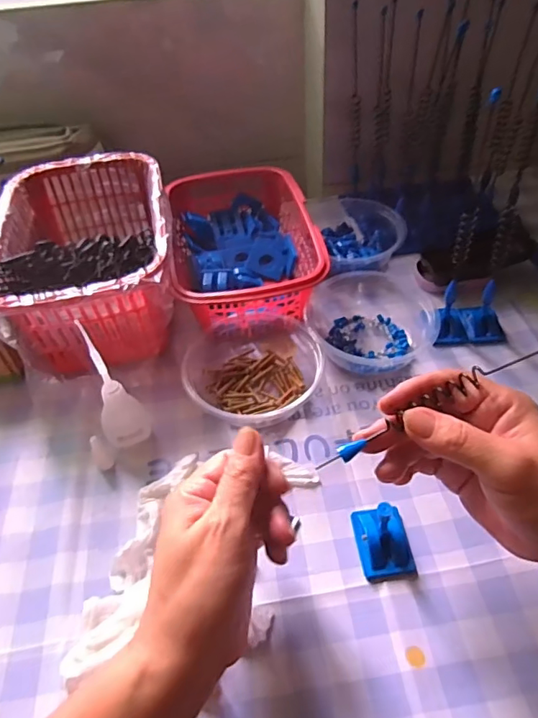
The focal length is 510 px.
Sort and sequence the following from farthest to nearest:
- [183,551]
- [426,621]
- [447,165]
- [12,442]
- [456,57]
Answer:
[447,165] → [456,57] → [12,442] → [426,621] → [183,551]

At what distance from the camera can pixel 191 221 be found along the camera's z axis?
552 mm

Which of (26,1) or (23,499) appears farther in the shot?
(26,1)

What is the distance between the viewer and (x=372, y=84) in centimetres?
52.8

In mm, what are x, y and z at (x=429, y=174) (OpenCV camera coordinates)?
(187, -217, 575)

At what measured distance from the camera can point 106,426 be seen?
40.5cm

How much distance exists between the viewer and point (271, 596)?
0.344 metres

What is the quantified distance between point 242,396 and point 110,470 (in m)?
0.121

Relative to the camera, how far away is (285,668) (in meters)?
0.317

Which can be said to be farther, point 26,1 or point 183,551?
point 26,1

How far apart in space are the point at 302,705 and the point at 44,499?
234mm

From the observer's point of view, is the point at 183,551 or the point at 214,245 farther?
the point at 214,245

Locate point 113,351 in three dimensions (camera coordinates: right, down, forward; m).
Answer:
(-0.139, -0.008, 0.457)

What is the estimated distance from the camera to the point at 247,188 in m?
0.565

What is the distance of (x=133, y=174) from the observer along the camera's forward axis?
0.544 metres

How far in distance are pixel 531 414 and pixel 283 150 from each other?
1.863 feet

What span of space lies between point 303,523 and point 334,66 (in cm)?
47.2

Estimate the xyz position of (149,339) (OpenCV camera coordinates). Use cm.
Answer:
(-10.8, -1.9, 45.7)

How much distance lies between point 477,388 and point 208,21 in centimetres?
111.0

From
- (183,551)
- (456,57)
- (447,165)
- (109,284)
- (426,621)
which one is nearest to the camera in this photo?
(183,551)

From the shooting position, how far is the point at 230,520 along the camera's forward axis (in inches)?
10.49

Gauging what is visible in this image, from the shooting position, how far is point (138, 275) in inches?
15.53

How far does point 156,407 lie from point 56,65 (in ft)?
2.088
